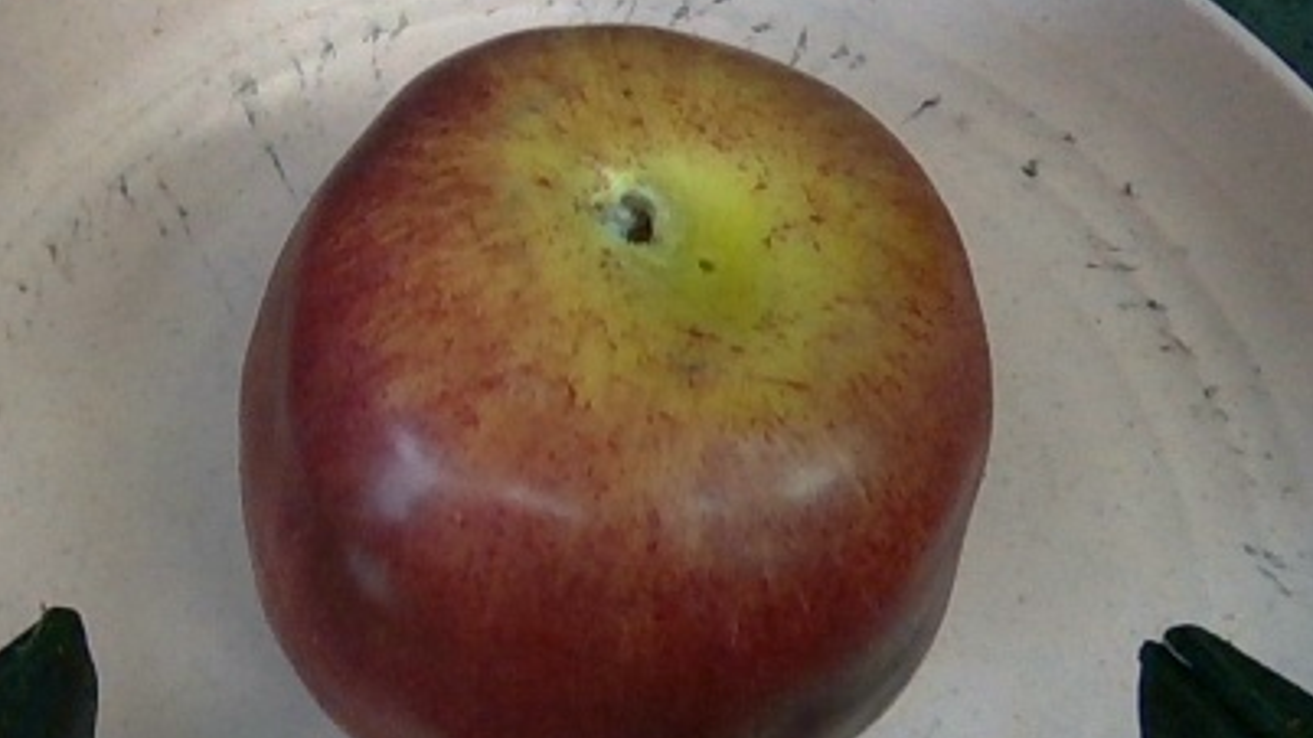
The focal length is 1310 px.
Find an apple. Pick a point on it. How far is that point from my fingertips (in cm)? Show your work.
Where the fingertips would meet: at (602, 667), depth ≈ 10.2 cm
Apple: at (615, 413), depth ≈ 10.5 cm
Ahead = object depth - fingertip depth = 10.5 - 10.2 = 0.3 cm
Right of the fingertips ≈ 0.1 cm
Down from the fingertips ≈ -2.0 cm
Straight-line distance = sqrt(ahead^2 + right^2 + down^2) = sqrt(0.3^2 + 0.1^2 + (-2.0)^2) = 2.0 cm
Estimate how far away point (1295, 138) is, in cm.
17.4
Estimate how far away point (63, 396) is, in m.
0.178
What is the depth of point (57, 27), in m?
0.181
